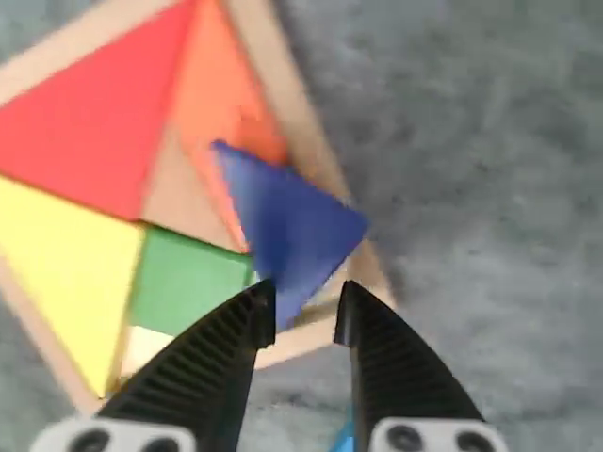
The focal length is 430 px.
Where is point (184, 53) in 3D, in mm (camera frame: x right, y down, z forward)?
(-33, -49, 126)

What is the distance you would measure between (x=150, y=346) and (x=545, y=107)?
153 mm

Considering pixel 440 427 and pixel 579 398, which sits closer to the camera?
pixel 440 427

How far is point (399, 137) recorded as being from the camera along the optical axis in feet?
0.419

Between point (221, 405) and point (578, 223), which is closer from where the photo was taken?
point (221, 405)

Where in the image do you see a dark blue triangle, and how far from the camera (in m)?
(287, 227), 0.126 m

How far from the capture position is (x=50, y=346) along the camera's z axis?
6.39 inches

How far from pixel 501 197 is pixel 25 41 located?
0.156 metres

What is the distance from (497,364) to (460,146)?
0.248 feet

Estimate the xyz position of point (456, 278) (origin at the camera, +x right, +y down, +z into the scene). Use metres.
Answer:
(0.051, 0.018, 0.138)

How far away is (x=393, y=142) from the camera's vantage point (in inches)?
5.06

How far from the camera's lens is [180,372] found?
90 millimetres

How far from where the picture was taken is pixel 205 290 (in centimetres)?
14.6

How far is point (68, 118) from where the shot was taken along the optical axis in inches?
5.40

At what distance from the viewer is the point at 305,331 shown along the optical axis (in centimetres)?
14.7

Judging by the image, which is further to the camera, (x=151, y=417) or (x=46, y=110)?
(x=46, y=110)

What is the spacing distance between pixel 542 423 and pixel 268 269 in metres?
0.110

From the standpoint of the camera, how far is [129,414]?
7.8 cm
